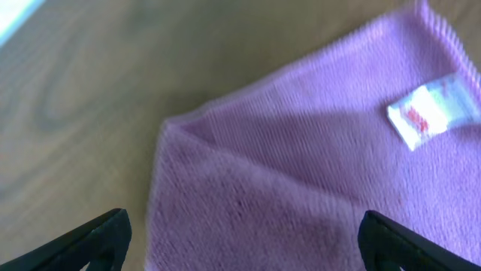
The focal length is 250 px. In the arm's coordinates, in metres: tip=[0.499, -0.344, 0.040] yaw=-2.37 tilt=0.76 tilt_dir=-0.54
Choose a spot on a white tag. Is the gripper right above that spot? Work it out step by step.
White tag: pixel (438, 108)
Where the gripper would land: (256, 217)
Offset right in the image ≈ 0.095 m
Offset up in the image ≈ 0.054 m
Image right, in the arm's axes = (cos(yaw), sin(yaw)) = (cos(-2.37), sin(-2.37)) = (-0.717, -0.697)
Image up, in the arm's axes = (-sin(yaw), cos(yaw)) = (0.697, -0.717)
Move = offset right × image right + offset up × image up = 0.095 × (-0.717, -0.697) + 0.054 × (0.697, -0.717) = (-0.030, -0.105) m
New position = tip + move = (0.499, -0.344) + (-0.030, -0.105) = (0.469, -0.449) m
Length of the move = √((-0.030)² + (-0.105)²) = 0.109 m
Lined up (within 0.02 m)? 0.109 ≥ 0.02, so no
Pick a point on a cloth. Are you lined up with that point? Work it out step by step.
Cloth: pixel (288, 157)
Where the gripper would land: (256, 217)
Offset right in the image ≈ 0.019 m
Offset up in the image ≈ 0.032 m
Image right, in the arm's axes = (cos(yaw), sin(yaw)) = (cos(-2.37), sin(-2.37)) = (-0.717, -0.697)
Image up, in the arm's axes = (-sin(yaw), cos(yaw)) = (0.697, -0.717)
Move = offset right × image right + offset up × image up = 0.019 × (-0.717, -0.697) + 0.032 × (0.697, -0.717) = (0.009, -0.036) m
New position = tip + move = (0.499, -0.344) + (0.009, -0.036) = (0.508, -0.380) m
Length of the move = √(0.009² + (-0.036)²) = 0.037 m
Lined up (within 0.02 m)? 0.037 ≥ 0.02, so no
